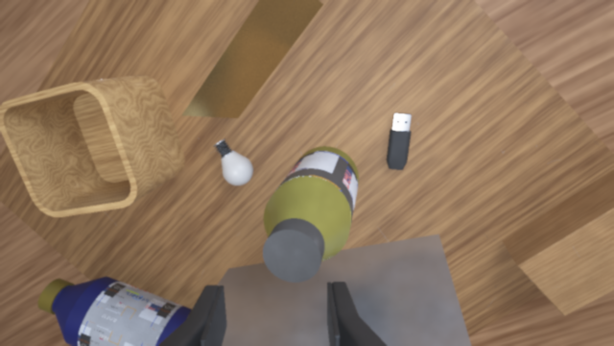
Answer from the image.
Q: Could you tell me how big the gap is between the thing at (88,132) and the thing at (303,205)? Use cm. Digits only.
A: 9.5
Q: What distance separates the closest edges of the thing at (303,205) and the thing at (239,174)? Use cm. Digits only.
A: 3.1
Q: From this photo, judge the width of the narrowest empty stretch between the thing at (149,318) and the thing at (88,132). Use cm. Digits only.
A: 8.4
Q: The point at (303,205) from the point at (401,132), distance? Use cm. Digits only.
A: 10.6
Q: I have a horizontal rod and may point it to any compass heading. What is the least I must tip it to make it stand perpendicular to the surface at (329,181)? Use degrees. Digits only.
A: 0
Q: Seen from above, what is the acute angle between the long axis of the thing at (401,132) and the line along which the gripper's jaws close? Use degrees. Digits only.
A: 87
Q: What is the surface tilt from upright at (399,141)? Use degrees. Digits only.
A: 90
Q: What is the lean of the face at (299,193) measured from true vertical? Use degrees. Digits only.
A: 29
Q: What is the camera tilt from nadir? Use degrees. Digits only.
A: 22
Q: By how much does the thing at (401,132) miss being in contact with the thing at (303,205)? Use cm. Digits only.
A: 2.3
